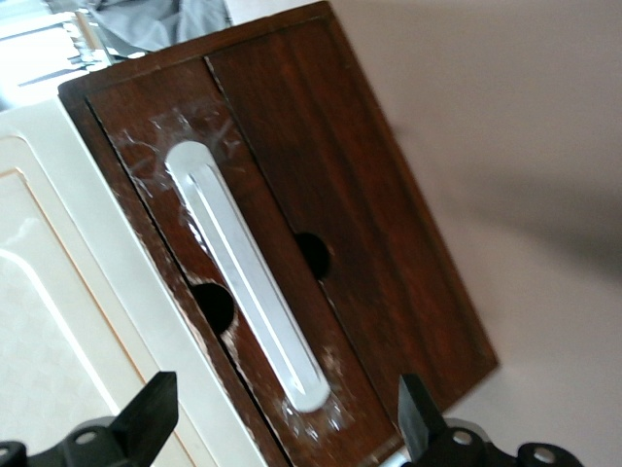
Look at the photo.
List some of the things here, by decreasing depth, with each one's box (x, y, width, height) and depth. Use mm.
- gray cloth: [84, 0, 145, 52]; 960 mm
- dark wooden drawer cabinet: [60, 3, 436, 464]; 287 mm
- white plastic handle: [166, 141, 164, 272]; 253 mm
- white panel furniture: [0, 99, 265, 368]; 239 mm

